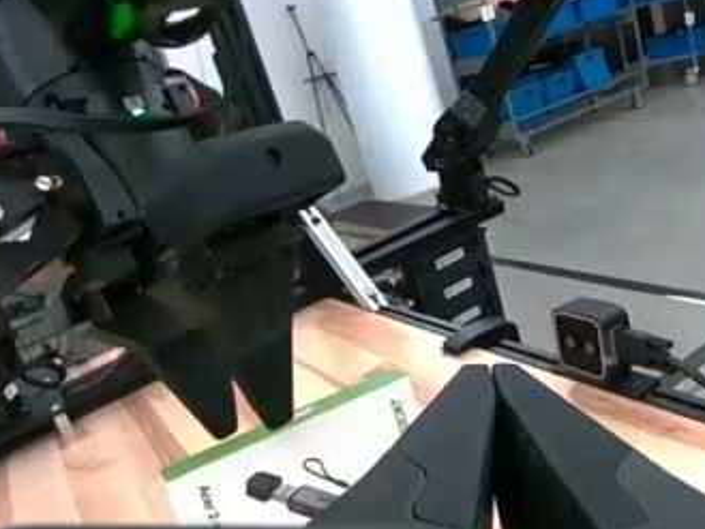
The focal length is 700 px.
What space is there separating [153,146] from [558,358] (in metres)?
0.342

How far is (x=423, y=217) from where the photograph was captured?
912 millimetres

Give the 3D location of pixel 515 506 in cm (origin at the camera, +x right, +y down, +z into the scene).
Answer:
(2.0, 3.0, 8.4)

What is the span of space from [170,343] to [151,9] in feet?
0.479

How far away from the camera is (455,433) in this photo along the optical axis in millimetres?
79

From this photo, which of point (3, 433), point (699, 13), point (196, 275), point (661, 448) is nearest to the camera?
point (196, 275)

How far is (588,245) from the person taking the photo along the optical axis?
2732 mm

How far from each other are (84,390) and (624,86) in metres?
4.548

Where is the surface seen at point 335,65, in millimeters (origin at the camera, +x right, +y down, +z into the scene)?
(-84, -1120, 3962)

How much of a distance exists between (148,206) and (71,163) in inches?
2.07

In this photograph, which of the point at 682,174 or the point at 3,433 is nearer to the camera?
the point at 3,433

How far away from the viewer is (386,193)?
4051mm

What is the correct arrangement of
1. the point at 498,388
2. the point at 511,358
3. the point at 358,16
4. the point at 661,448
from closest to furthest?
the point at 498,388
the point at 661,448
the point at 511,358
the point at 358,16

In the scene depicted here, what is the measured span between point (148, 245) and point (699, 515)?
0.821ft

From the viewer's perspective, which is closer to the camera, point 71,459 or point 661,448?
point 661,448

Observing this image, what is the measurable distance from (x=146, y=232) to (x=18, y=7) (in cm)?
9.7

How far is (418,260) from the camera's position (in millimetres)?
870

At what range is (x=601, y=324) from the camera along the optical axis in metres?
0.436

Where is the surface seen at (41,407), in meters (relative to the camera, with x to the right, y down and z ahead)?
(-0.304, 0.142, 0.719)

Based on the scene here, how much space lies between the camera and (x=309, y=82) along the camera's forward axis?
4.028m

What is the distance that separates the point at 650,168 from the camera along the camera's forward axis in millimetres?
3413

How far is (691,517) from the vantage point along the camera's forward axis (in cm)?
5.7

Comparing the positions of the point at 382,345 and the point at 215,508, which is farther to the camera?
the point at 382,345
